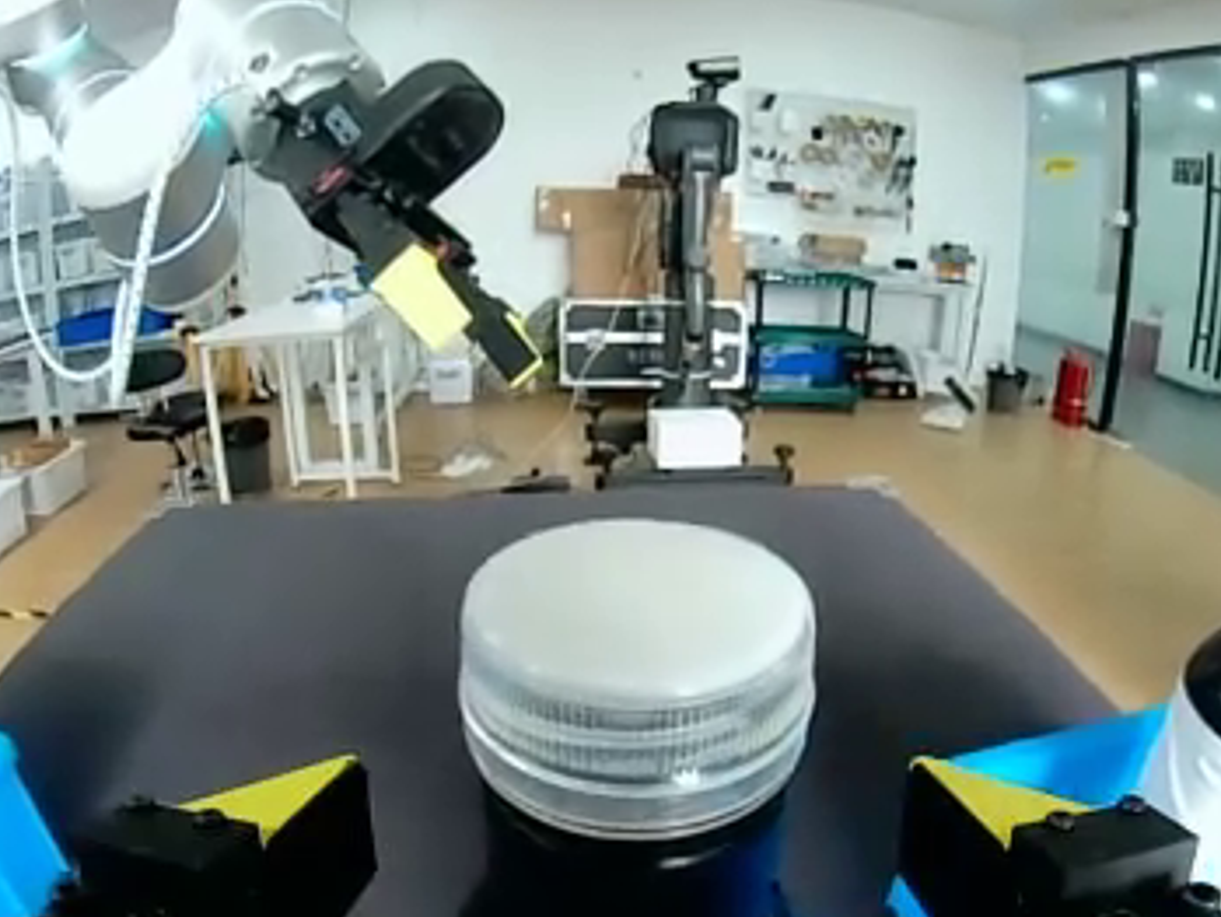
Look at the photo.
the cap at (634, 656) grasp width = 4 cm
